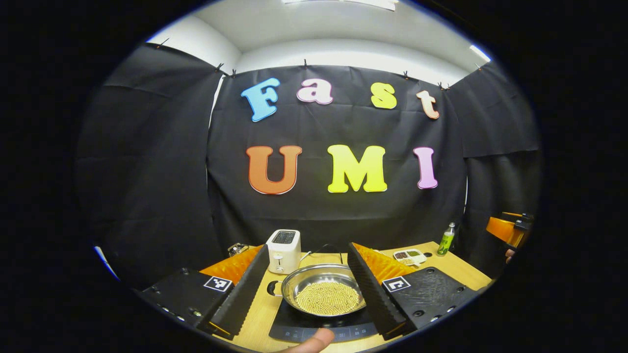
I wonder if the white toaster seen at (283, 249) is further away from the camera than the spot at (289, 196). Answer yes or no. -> no
